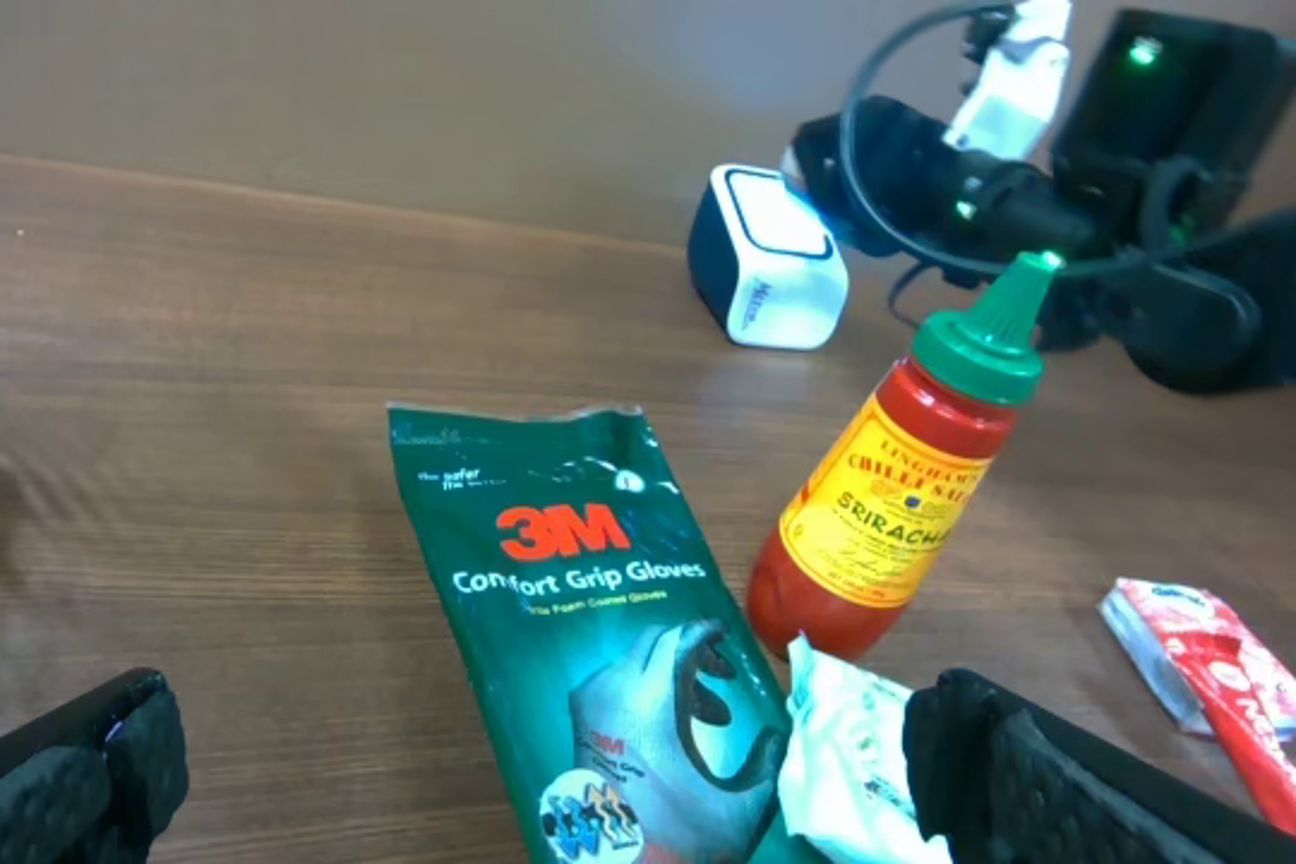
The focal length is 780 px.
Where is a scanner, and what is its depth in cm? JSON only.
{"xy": [769, 260], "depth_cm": 52.3}
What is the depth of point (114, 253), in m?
0.47
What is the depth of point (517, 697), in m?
0.27
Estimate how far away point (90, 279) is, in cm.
44.0
